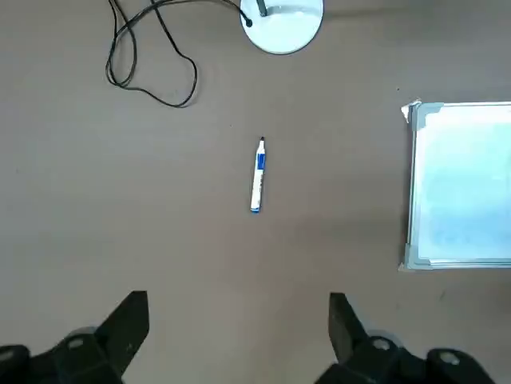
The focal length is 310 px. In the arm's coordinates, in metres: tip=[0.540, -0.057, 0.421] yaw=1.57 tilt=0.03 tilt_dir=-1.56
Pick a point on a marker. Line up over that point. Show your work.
Marker: pixel (259, 155)
Spot straight below the gripper: (262, 195)
Error right in the image ≈ -0.005 m
Error up in the image ≈ 0.072 m
Image right, in the arm's axes = (cos(yaw), sin(yaw)) = (cos(1.57), sin(1.57)) = (0.001, 1.000)
Image up, in the arm's axes = (-sin(yaw), cos(yaw)) = (-1.000, 0.001)
Move = error right × image right + error up × image up = -0.005 × (0.001, 1.000) + 0.072 × (-1.000, 0.001) = (-0.072, -0.005) m
Goal = tip + move = (0.540, -0.057) + (-0.072, -0.005) = (0.468, -0.062) m
Distance to move = √((-0.072)² + (-0.005)²) = 0.072 m
Lined up to begin with (within 0.02 m)? 0.072 ≥ 0.02, so no
